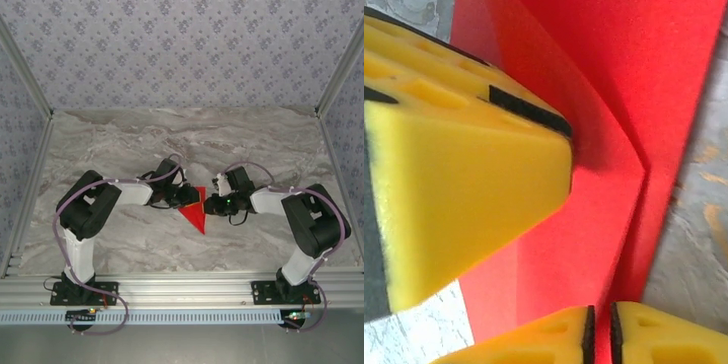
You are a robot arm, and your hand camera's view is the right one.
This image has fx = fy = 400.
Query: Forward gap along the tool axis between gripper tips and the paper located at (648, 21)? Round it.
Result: 2 cm.
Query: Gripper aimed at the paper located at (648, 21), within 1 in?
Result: No.
